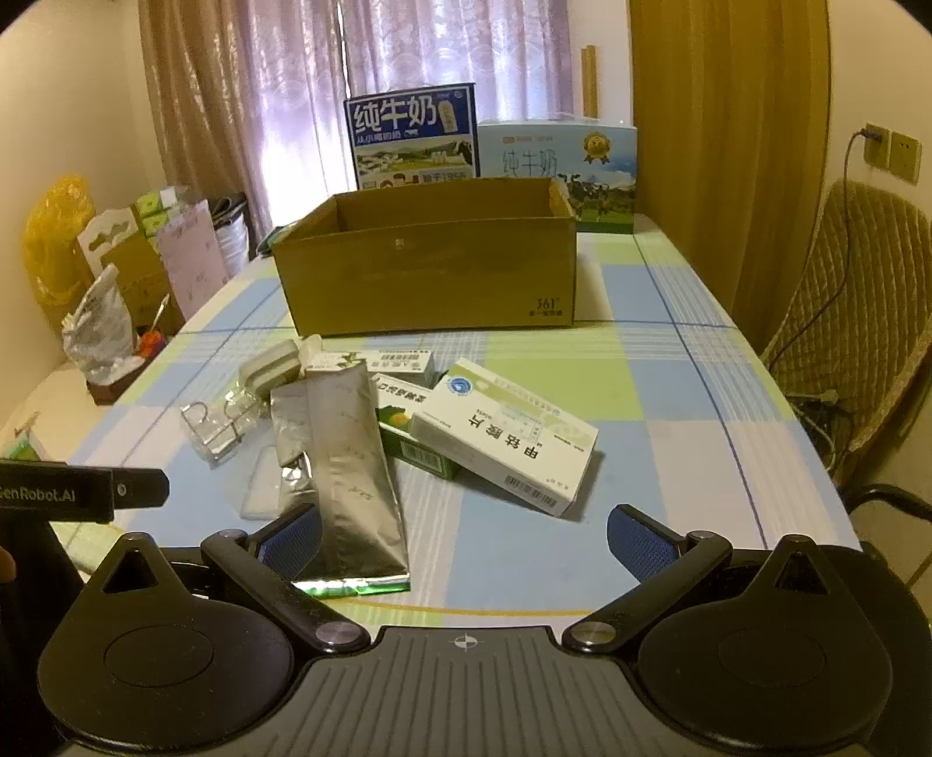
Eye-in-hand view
**Question:** Which would need the smaller protective sleeve, the white box at [513, 437] or the cardboard box at [429, 262]?
(a) the white box
(b) the cardboard box
**Answer:** (a)

**Question:** Which of the white box at [513, 437] or the cardboard box at [429, 262] would be the wrong answer to 'which is bigger in real life?'
(a) the cardboard box
(b) the white box
**Answer:** (b)

